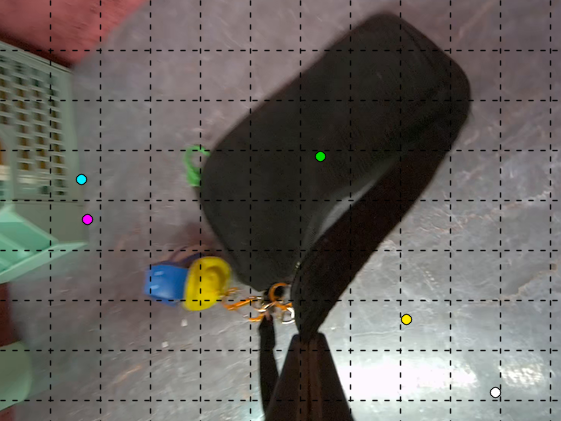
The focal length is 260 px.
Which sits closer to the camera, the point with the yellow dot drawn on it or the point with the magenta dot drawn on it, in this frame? the point with the yellow dot drawn on it
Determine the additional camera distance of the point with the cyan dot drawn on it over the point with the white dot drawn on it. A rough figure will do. 12 inches
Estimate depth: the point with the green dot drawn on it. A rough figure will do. 9 inches
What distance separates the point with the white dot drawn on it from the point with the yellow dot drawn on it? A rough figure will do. 3 inches
